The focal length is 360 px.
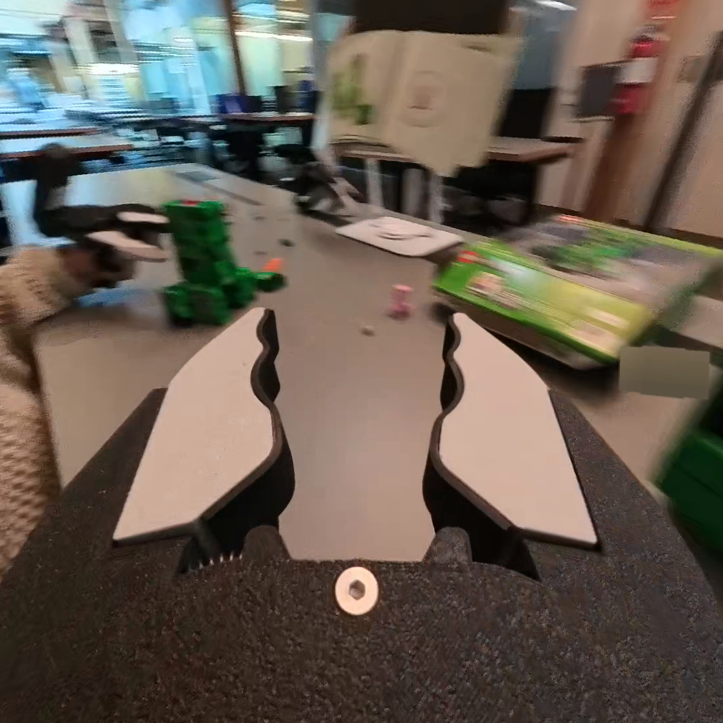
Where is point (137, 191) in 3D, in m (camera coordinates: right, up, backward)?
(-0.810, 0.624, -1.270)

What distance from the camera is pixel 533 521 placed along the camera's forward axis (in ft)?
0.210

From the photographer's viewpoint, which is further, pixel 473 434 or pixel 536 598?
pixel 473 434

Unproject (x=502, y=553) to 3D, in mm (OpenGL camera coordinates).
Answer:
(25, -33, -66)

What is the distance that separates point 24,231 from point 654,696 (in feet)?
3.911

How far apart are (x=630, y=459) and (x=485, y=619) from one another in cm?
32.0

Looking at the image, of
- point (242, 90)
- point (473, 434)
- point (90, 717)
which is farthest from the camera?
point (242, 90)

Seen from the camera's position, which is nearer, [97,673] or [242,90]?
[97,673]

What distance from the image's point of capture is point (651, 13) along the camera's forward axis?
65.40 inches

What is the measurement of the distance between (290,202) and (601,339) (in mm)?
1018

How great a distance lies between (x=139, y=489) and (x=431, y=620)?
5.4 centimetres

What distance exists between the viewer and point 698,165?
2755mm

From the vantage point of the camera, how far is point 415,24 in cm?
57.1

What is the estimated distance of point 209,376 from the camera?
0.093m

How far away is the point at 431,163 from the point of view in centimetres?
58.4

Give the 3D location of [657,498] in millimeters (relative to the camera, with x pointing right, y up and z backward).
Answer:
(212, -96, -267)

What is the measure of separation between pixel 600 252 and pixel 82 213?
679 millimetres

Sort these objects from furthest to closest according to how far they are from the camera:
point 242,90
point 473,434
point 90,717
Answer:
point 242,90 > point 473,434 > point 90,717

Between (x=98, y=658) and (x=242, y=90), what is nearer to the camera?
(x=98, y=658)

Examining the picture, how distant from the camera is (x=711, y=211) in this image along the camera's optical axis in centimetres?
281.2

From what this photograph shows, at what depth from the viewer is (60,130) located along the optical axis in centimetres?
299.1

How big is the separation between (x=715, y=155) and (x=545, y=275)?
143.98 inches

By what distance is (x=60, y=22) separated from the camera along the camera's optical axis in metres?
4.580
